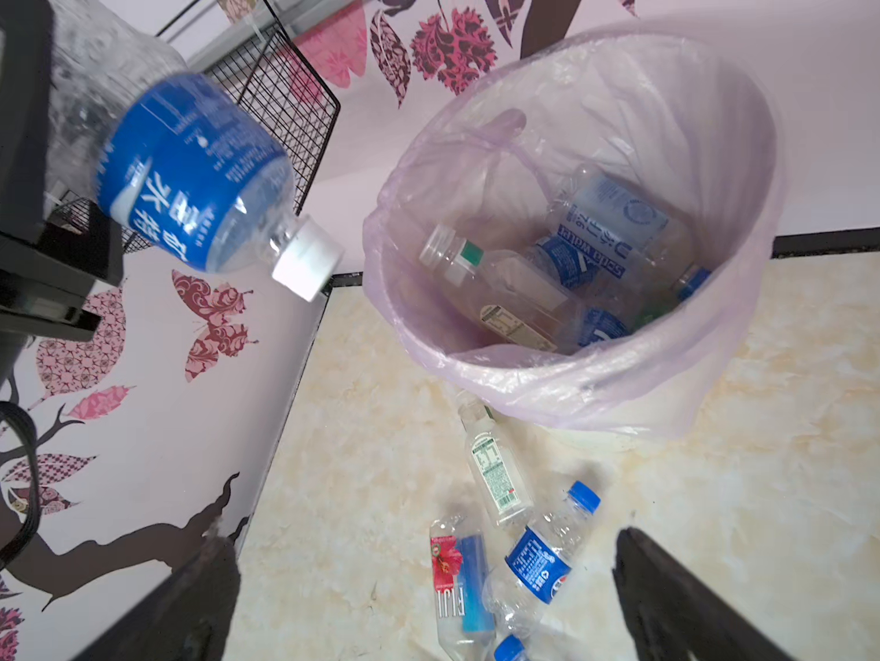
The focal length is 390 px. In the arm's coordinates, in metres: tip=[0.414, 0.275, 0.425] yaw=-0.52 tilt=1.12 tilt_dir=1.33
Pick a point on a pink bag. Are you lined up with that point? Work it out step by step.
Pink bag: pixel (639, 105)
Spot straight below the gripper: (625, 588)
Offset right in the picture ≈ 0.123 m
Offset up in the picture ≈ 0.301 m
Picture right, in the arm's axes = (cos(yaw), sin(yaw)) = (cos(-0.52), sin(-0.52)) = (0.868, -0.497)
Picture up, in the arm's axes = (-sin(yaw), cos(yaw)) = (0.497, 0.868)
Move = offset right * picture right + offset up * picture up = 0.123 * (0.868, -0.497) + 0.301 * (0.497, 0.868) = (0.256, 0.200) m
New position = tip + move = (0.414, 0.275) + (0.256, 0.200) = (0.670, 0.475) m
Distance to move = sqrt(0.256^2 + 0.200^2) = 0.325 m
Lined up (within 0.02 m)? 0.325 >= 0.02, so no
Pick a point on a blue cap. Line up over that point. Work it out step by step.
Blue cap: pixel (581, 493)
Spot straight below the gripper: (625, 588)
Offset right in the picture ≈ -0.017 m
Offset up in the picture ≈ 0.080 m
Picture right, in the arm's axes = (cos(yaw), sin(yaw)) = (cos(-0.52), sin(-0.52)) = (0.868, -0.497)
Picture up, in the arm's axes = (-sin(yaw), cos(yaw)) = (0.497, 0.868)
Move = offset right * picture right + offset up * picture up = -0.017 * (0.868, -0.497) + 0.080 * (0.497, 0.868) = (0.025, 0.078) m
New position = tip + move = (0.414, 0.275) + (0.025, 0.078) = (0.439, 0.353) m
Distance to move = sqrt(0.025^2 + 0.078^2) = 0.082 m
Lined up before moving (within 0.02 m)? 0.082 >= 0.02, so no
